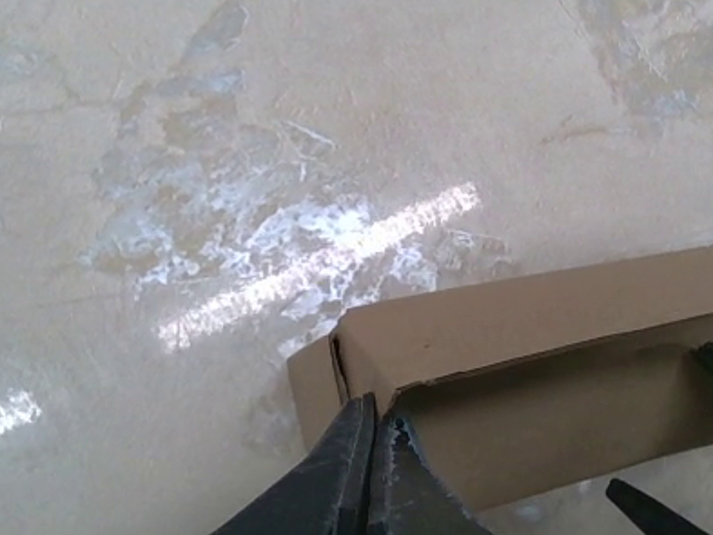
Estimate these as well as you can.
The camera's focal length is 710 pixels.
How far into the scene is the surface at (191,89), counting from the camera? 27 centimetres, roughly.
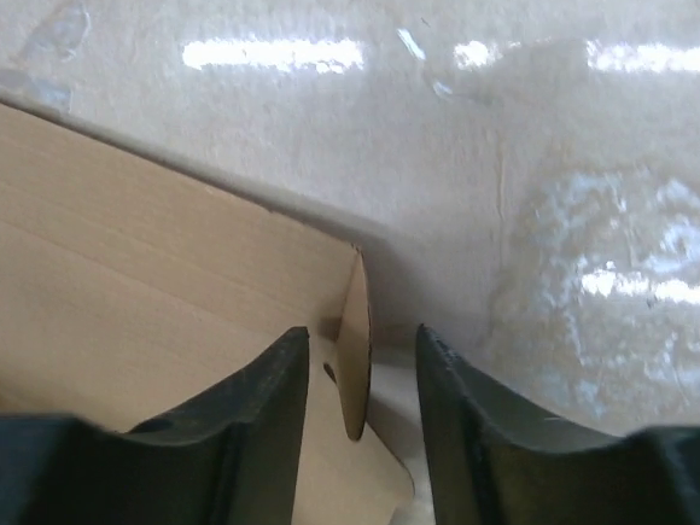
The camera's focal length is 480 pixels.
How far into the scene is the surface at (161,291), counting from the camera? 18 centimetres, roughly.
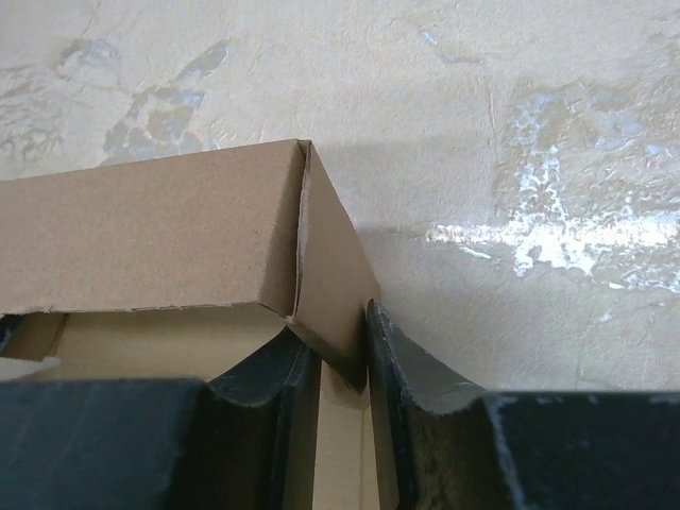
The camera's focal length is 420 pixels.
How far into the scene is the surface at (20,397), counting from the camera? 3 centimetres, roughly.
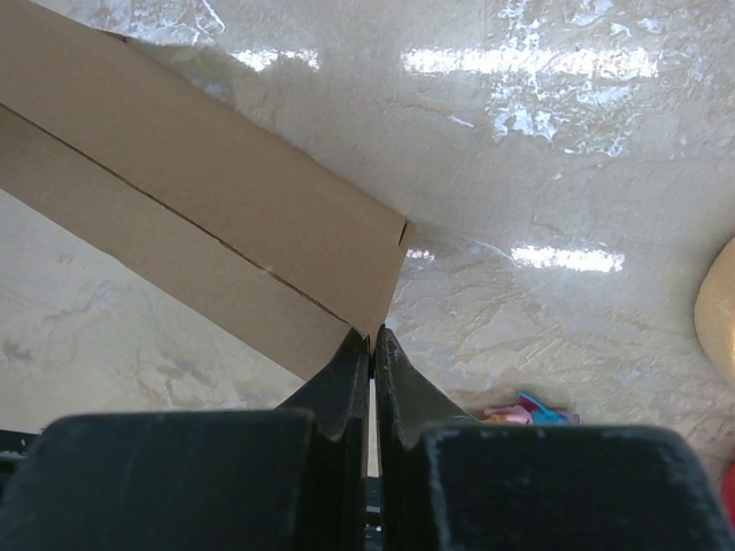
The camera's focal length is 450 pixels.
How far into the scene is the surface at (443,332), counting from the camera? 26 centimetres, roughly.
